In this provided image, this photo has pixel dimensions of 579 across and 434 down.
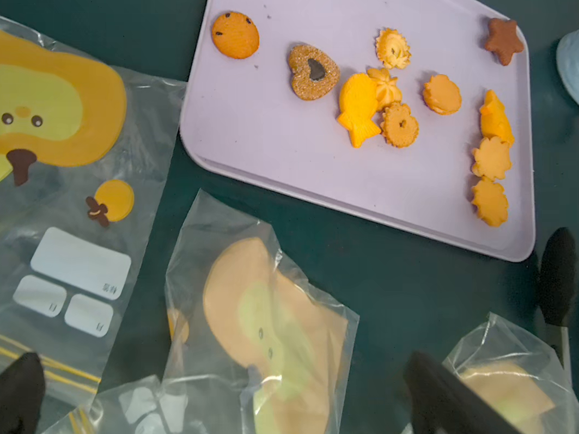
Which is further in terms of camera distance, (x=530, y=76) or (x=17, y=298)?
(x=530, y=76)

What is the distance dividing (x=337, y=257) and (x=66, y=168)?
22.3 centimetres

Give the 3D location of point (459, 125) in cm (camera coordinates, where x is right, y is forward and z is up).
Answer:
(17.2, 41.5, 9.2)

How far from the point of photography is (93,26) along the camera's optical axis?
0.806 feet

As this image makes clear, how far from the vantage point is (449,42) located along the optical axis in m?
0.426

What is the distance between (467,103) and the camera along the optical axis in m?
0.425

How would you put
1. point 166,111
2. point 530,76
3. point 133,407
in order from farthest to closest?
point 530,76
point 166,111
point 133,407

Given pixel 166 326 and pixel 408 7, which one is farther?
pixel 408 7

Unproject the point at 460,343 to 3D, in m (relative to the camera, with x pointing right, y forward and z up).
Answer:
(0.145, 0.372, -0.101)

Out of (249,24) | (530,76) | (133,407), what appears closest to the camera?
(133,407)

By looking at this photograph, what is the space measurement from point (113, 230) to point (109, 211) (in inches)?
0.52

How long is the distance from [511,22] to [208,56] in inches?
14.35

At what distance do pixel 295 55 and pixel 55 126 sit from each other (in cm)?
20.4

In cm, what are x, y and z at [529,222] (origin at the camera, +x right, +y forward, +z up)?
(24.0, 43.4, -0.1)

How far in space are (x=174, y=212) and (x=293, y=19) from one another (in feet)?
0.665

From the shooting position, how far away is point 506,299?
1.362 ft

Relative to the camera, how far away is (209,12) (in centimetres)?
28.8

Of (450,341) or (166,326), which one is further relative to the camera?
(450,341)

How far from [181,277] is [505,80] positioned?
0.423 metres

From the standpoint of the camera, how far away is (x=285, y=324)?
0.940 feet

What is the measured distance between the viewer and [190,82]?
10.80 inches

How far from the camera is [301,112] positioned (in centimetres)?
32.5

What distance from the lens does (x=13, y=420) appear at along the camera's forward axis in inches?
3.13
